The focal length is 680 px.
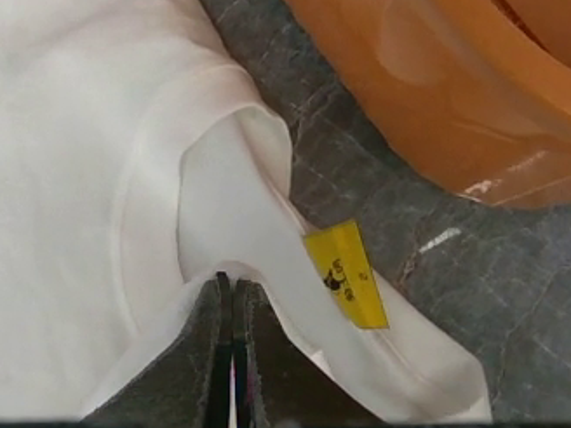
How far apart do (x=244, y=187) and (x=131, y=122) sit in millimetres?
57

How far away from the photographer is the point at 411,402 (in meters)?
0.275

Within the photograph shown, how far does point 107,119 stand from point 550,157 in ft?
0.612

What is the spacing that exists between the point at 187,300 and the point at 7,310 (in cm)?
7.8

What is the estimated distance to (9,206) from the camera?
291 mm

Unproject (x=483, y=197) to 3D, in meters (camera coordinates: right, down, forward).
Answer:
(0.075, -0.006, 0.264)

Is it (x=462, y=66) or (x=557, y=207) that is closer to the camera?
(x=462, y=66)

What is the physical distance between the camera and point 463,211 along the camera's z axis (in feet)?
0.978

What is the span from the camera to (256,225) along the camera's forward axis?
0.285 meters

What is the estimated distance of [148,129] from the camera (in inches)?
11.17

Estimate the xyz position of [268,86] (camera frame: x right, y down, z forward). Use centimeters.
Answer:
(-0.8, -5.8, 30.5)

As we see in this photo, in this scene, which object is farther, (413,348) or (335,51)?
(413,348)

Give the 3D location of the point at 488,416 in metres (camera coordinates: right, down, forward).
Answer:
(0.079, 0.080, 0.274)

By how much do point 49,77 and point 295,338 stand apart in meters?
0.158

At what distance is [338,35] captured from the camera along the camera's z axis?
0.771 ft

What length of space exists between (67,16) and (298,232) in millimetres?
147

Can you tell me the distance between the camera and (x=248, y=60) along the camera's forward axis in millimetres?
307

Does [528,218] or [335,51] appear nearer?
[335,51]

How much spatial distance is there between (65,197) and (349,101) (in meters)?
0.132

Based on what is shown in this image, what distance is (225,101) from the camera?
0.271m

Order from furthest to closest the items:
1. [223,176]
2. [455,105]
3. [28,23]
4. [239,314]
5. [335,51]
[28,23]
[223,176]
[335,51]
[455,105]
[239,314]

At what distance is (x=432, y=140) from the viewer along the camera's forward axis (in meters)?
0.229

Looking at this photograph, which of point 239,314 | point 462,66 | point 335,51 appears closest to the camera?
point 239,314
